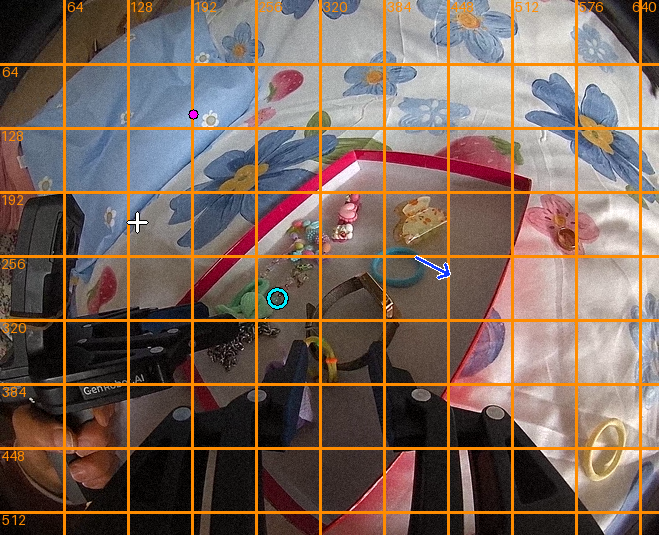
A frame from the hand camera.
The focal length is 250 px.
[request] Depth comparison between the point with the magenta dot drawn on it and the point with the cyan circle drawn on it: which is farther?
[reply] The point with the magenta dot drawn on it.
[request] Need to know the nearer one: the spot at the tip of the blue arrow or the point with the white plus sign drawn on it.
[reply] The spot at the tip of the blue arrow.
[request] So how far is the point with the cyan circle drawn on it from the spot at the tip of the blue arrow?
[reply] 129 mm.
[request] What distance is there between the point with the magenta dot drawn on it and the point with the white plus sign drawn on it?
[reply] 279 mm.
